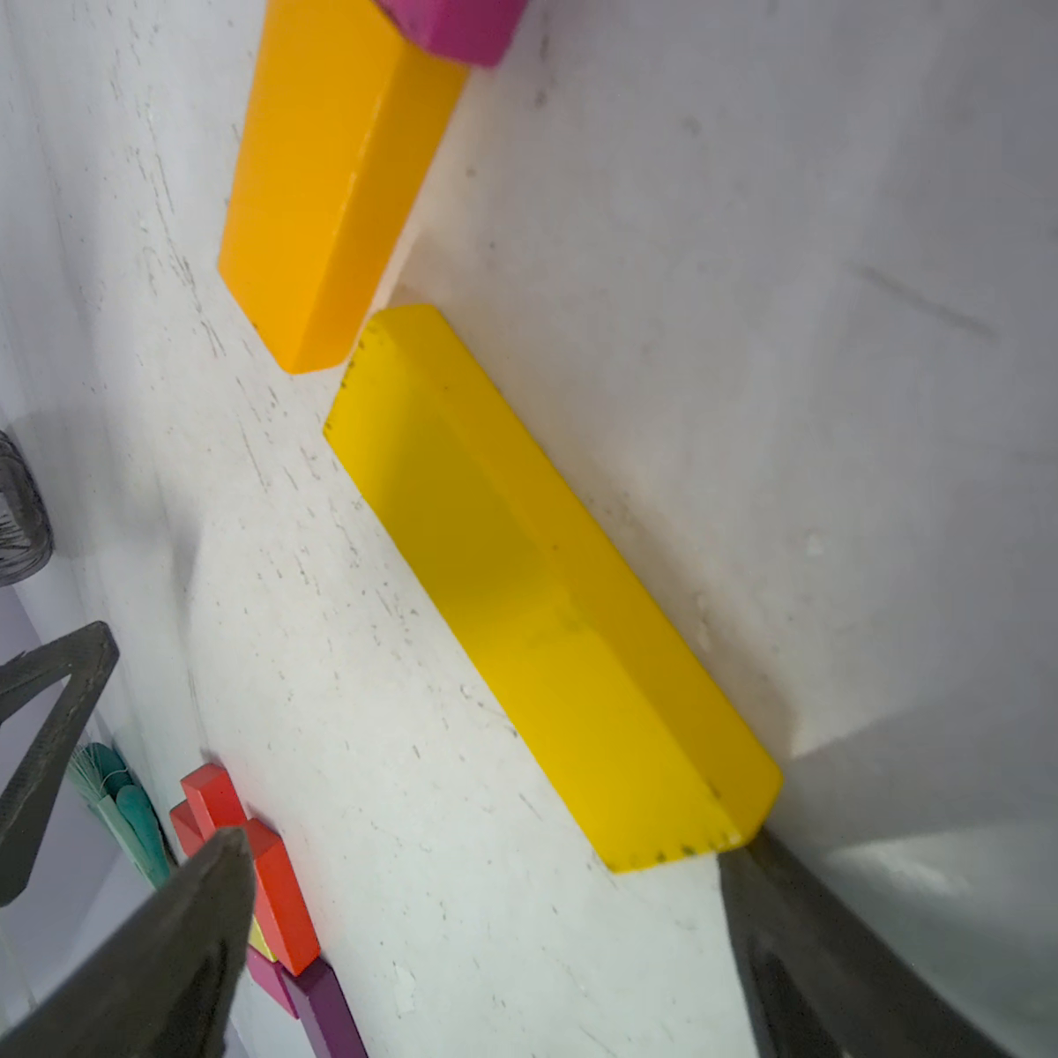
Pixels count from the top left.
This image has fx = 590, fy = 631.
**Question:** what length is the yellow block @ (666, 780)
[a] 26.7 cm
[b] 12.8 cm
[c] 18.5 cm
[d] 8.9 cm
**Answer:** d

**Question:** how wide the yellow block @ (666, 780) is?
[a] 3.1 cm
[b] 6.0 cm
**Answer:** a

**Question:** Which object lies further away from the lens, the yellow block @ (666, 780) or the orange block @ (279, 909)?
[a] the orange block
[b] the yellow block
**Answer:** a

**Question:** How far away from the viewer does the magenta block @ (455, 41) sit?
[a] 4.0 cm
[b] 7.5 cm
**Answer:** b

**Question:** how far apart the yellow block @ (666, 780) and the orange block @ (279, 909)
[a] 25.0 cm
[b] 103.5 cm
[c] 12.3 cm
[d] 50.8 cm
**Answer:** a

